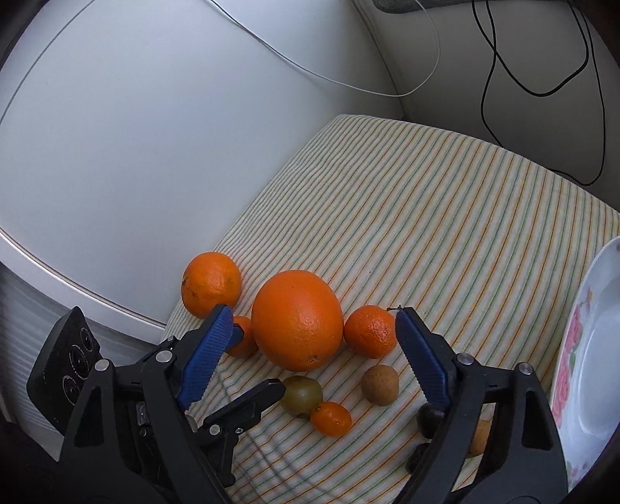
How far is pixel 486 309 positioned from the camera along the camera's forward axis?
11.8 centimetres

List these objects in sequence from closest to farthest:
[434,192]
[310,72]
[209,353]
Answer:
[209,353]
[434,192]
[310,72]

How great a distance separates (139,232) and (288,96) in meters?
0.267

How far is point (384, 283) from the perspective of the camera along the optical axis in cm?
16.7

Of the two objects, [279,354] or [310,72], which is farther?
[310,72]

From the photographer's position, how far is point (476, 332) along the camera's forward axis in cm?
11.6

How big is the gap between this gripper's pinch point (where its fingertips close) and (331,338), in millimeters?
21

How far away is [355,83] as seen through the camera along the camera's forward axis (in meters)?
0.332

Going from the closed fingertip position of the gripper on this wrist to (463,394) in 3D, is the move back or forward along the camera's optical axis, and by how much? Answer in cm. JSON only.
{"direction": "back", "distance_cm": 8.1}

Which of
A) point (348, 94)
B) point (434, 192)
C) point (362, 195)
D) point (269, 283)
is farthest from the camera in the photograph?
point (348, 94)

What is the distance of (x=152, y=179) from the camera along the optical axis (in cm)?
22.9

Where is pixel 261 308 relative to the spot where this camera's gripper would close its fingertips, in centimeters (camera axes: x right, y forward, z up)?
(-3.1, 0.8, -0.2)

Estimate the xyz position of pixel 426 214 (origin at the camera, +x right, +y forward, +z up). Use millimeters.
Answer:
(92, 174, 24)

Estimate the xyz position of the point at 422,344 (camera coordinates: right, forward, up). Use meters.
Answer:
(0.041, 0.076, -0.037)

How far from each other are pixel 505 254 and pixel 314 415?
169 mm

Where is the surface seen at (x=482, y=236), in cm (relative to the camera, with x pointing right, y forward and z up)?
(12.4, 14.1, 0.6)

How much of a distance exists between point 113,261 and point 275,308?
255mm

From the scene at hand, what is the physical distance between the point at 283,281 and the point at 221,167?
20.4cm

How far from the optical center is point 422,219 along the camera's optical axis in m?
0.175

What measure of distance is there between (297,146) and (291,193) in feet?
0.327

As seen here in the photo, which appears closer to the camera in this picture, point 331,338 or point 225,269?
point 331,338

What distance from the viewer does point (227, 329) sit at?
0.099 m

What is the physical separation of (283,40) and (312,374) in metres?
0.383

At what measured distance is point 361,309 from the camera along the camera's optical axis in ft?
0.467

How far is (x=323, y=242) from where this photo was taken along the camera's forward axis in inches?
8.45

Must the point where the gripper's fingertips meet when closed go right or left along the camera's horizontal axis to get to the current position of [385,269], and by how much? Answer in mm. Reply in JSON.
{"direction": "right", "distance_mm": 54}

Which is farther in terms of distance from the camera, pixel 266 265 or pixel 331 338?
pixel 266 265
